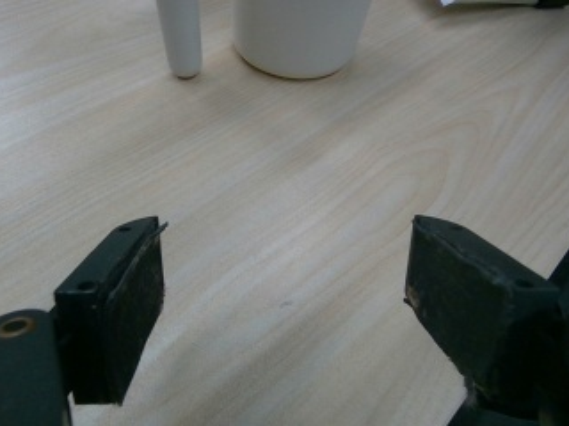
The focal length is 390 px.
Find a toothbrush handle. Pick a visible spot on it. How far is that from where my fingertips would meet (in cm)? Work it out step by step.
Where the fingertips would meet: at (289, 238), depth ≈ 11.4 cm
Toothbrush handle: at (185, 59), depth ≈ 18.9 cm
Forward = object depth - fingertip depth = 18.9 - 11.4 = 7.5 cm
Right of the fingertips ≈ -4.4 cm
Down from the fingertips ≈ -8.3 cm
Total distance = √(forward² + right² + down²) = √(7.5² + (-4.4)² + (-8.3)²) = 12.0 cm
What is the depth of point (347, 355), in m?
0.13
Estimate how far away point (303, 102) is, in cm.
19.8
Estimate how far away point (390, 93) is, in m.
0.21
